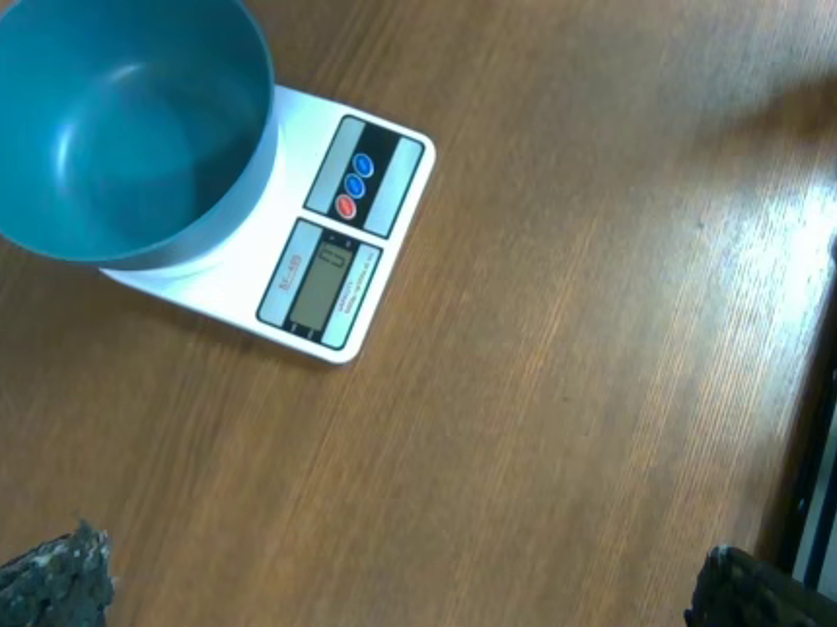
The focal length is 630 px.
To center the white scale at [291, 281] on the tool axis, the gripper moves 7 centimeters to the left and 6 centimeters down.
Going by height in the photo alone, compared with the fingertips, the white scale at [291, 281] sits higher.
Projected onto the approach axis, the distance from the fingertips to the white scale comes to 28 centimeters.
